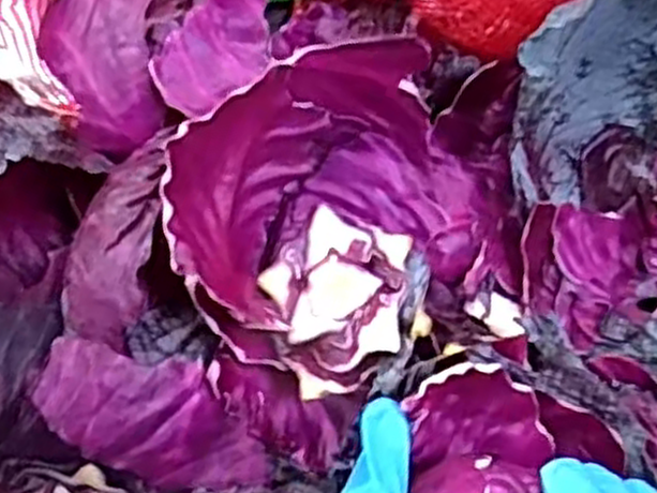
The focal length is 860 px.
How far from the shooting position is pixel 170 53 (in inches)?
16.08

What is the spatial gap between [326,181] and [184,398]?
0.12 meters

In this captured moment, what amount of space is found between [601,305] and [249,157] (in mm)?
178

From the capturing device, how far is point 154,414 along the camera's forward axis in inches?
14.28

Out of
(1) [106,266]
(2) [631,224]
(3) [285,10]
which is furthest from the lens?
(3) [285,10]

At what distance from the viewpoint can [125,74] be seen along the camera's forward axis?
41.9 cm

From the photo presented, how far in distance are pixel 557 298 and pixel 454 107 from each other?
0.11 m

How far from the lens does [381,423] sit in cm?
30.3

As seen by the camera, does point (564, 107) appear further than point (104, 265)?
Yes

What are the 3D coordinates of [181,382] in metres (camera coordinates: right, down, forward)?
(-0.063, 0.058, 0.368)

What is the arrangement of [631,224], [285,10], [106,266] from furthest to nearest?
1. [285,10]
2. [631,224]
3. [106,266]

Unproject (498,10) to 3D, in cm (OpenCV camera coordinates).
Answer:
(8.7, -12.1, 43.5)

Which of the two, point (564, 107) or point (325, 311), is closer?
point (325, 311)

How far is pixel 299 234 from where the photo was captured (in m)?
0.39

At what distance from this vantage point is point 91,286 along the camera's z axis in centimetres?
35.5

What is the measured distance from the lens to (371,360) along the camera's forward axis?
1.189ft

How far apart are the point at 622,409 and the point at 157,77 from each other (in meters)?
0.25

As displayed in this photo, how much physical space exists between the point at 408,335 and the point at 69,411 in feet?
0.47

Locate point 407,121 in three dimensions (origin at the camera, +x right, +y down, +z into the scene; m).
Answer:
(0.036, -0.056, 0.383)

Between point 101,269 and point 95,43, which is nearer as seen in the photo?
point 101,269

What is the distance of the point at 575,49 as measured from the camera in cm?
40.4

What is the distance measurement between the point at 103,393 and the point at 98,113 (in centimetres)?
14.4

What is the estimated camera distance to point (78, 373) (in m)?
0.36
